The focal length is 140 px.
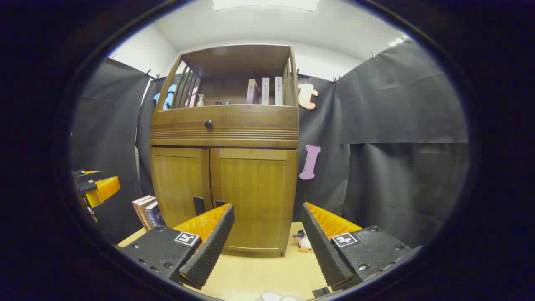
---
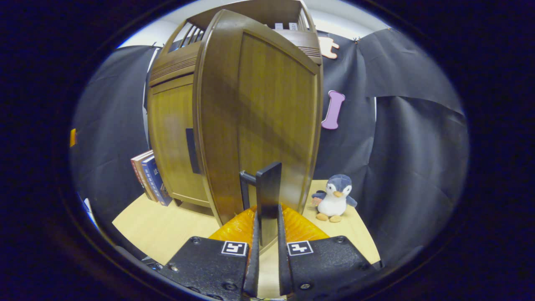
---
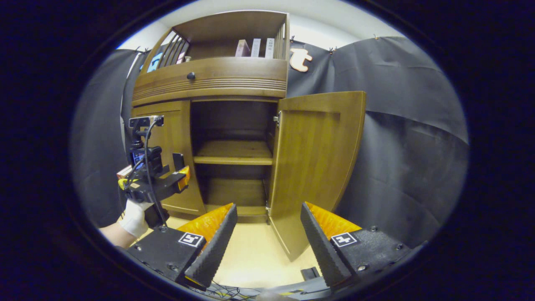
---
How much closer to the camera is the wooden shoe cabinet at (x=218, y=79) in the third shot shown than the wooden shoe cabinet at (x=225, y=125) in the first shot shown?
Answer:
7.6 cm
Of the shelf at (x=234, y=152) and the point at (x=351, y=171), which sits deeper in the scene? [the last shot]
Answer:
The shelf at (x=234, y=152)
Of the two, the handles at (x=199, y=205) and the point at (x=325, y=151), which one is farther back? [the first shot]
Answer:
The point at (x=325, y=151)
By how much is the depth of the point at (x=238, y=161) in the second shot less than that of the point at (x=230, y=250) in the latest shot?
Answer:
25.3 cm
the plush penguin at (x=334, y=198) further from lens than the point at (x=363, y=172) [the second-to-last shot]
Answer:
Nope
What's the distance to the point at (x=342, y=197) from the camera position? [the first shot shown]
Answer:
96.6 cm
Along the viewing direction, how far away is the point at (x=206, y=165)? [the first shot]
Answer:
38.3 cm
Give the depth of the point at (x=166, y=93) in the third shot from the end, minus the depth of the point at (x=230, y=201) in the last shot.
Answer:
-20.0 cm
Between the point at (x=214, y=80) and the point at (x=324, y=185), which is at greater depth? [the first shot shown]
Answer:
The point at (x=324, y=185)
